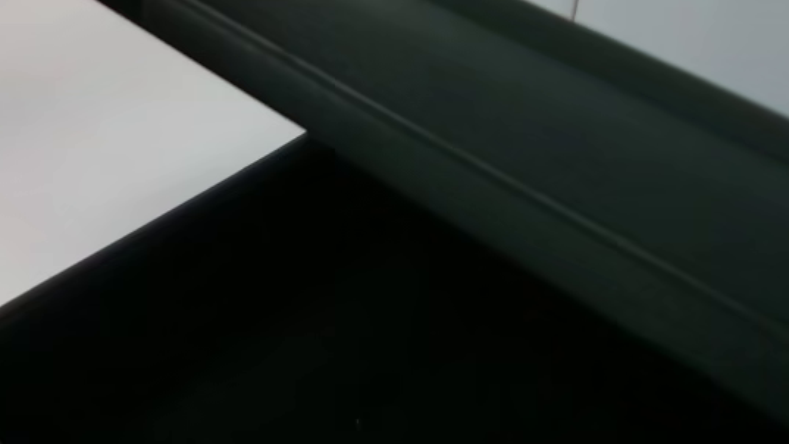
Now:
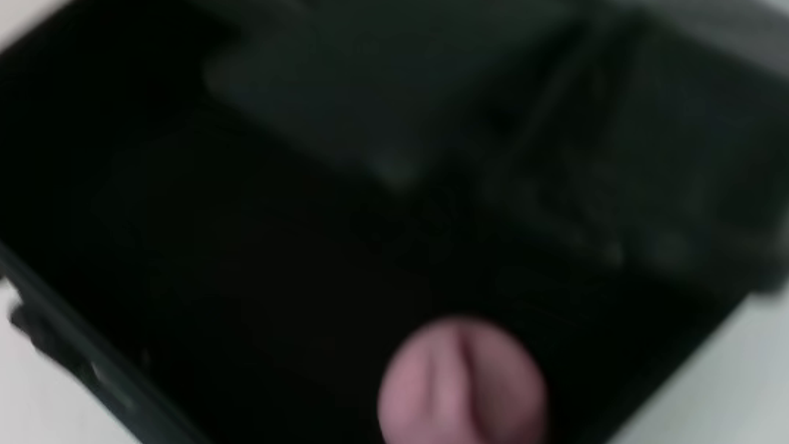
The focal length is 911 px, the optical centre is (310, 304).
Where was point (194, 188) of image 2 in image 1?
[259, 442]
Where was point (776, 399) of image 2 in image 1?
out of view
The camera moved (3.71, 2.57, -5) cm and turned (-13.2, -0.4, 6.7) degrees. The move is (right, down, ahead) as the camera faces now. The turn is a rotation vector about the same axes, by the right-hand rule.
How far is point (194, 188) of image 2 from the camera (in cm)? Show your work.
Match in image 1: (259, 442)
Lens distortion: small
Without the rotation = (259, 442) rotated by (13.2, 0.4, -6.7) degrees = (270, 236)
Shift in x = 270 - 194 = 76 px
Pixels from centre = 270 - 310 = -40 px
Depth = (focal length * move right - pixels from centre * move ahead) / shift = (911 * 3.71 - (-40) * (-5)) / 76 = (3379.81 - 200) / 76 = 3179.81 / 76 = 41.8 cm
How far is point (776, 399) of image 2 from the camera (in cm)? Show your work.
Match in image 1: out of view, so can't triangulate
Estimated depth: about 34.9 cm
